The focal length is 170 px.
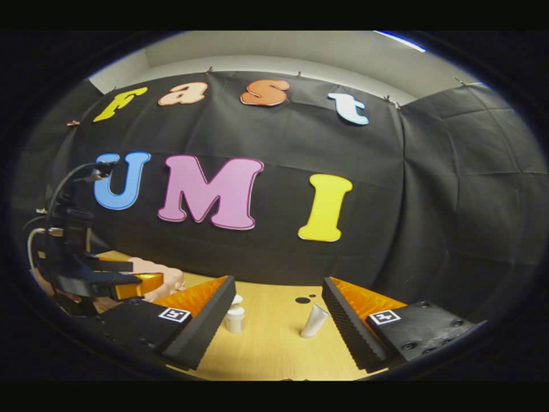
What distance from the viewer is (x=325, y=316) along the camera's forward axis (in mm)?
305

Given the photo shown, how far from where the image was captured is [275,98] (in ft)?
1.830

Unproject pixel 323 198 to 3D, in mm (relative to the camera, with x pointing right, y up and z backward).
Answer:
(167, 30, -581)

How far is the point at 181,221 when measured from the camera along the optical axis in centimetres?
56.9

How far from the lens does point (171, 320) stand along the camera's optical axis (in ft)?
0.172

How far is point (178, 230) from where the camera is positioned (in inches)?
22.56

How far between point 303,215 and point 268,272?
27.5 centimetres

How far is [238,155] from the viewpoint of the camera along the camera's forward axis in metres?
0.557

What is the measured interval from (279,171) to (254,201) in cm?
13.9

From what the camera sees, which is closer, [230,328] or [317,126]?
[230,328]

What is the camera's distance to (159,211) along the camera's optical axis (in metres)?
0.557

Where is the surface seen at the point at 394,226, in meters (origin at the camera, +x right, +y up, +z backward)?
(0.523, -0.091, -0.613)

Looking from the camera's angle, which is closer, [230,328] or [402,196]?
[230,328]

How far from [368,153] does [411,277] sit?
65.3 cm

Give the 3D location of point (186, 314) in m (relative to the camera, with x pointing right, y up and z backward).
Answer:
(-0.047, -0.062, -0.062)

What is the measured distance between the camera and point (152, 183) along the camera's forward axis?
0.562 meters

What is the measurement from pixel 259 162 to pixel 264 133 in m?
0.131

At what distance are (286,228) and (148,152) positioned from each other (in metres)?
0.678

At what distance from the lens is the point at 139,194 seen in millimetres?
558

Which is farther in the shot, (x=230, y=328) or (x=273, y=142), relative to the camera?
(x=273, y=142)

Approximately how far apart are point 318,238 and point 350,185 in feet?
0.823
